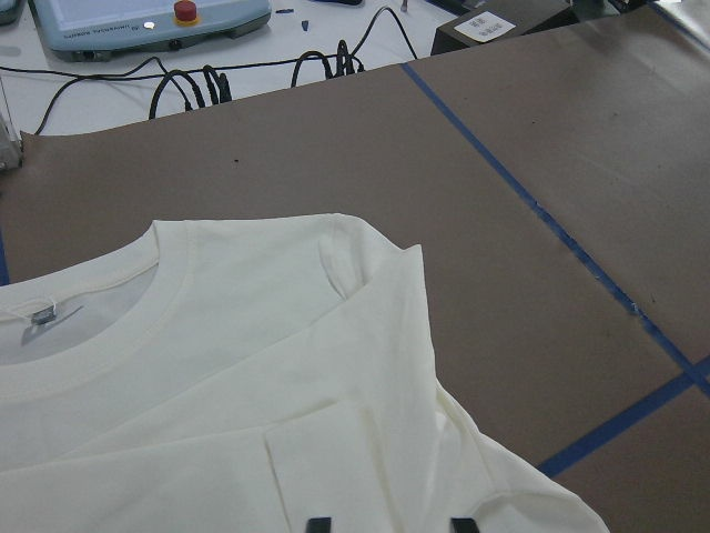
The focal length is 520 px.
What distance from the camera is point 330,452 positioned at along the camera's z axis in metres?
0.297

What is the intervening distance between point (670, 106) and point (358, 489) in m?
0.529

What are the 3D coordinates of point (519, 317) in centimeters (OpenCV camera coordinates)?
(11.8, 3.4, 37.2)

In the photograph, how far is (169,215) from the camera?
39.7cm

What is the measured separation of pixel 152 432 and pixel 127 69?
21.60 inches

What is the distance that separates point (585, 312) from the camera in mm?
381

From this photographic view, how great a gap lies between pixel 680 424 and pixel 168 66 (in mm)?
690

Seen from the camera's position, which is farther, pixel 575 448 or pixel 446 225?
pixel 446 225

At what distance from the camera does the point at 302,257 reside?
383 mm

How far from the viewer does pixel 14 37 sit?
0.690 meters

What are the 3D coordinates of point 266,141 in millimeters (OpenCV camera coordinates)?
(-79, -114, 459)

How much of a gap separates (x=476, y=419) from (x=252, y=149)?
0.947 ft

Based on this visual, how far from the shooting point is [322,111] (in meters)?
0.493

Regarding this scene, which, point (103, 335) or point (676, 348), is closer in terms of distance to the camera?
point (103, 335)

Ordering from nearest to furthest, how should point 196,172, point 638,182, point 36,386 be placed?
point 36,386
point 196,172
point 638,182

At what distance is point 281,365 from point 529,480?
161 mm

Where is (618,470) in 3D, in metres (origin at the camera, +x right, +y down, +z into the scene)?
(0.159, 0.121, 0.311)

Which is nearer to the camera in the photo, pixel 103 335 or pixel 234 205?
pixel 103 335

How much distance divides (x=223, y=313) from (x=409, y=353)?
0.421 ft

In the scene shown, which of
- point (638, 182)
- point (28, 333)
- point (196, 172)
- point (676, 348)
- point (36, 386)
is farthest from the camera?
point (638, 182)

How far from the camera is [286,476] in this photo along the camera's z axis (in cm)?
28.6

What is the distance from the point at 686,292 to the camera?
15.81 inches

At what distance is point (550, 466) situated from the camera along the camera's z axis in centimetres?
30.8
